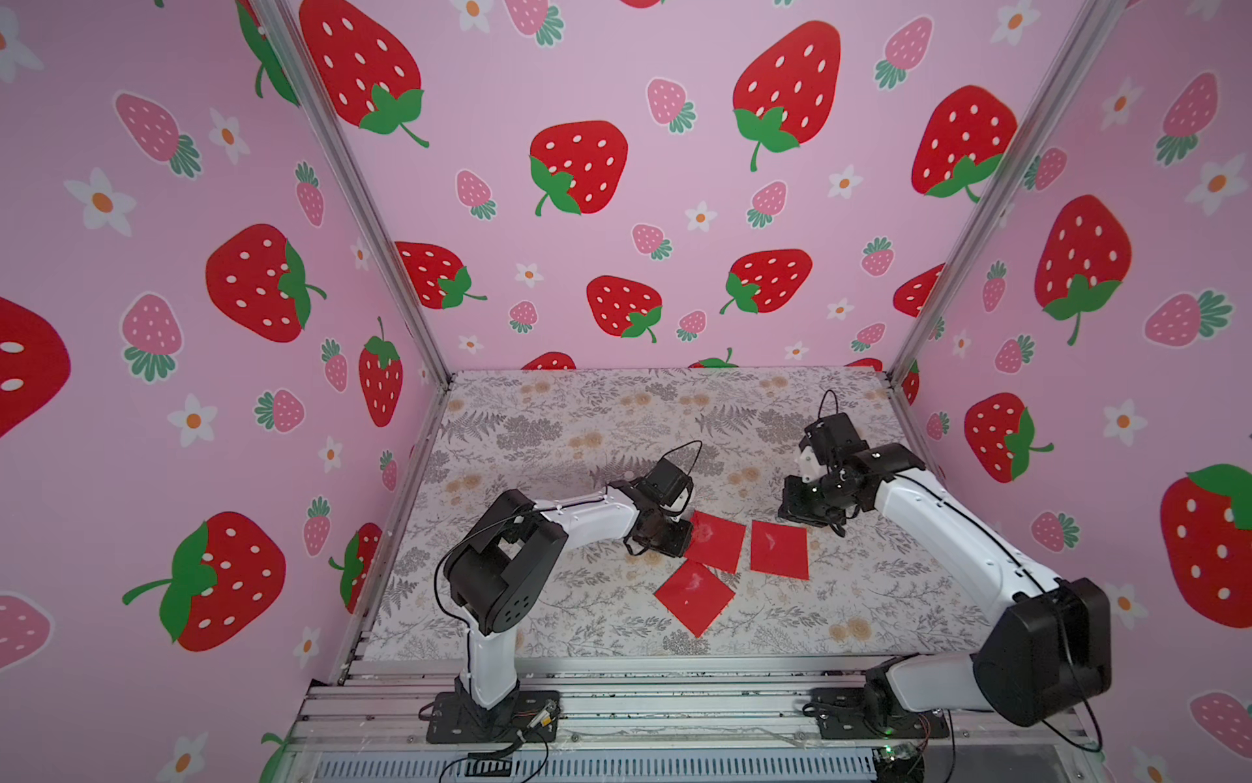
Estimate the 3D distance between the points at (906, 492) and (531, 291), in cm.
86.1
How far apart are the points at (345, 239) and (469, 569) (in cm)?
73.9
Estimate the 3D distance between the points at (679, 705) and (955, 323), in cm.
97.9
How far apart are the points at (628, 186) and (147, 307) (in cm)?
72.2
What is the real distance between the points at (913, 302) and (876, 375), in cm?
21.3
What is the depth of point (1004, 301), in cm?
91.2
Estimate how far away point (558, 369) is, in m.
1.246
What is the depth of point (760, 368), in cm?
126.5
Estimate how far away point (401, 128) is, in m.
0.830
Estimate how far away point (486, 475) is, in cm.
105.3
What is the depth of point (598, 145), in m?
0.859
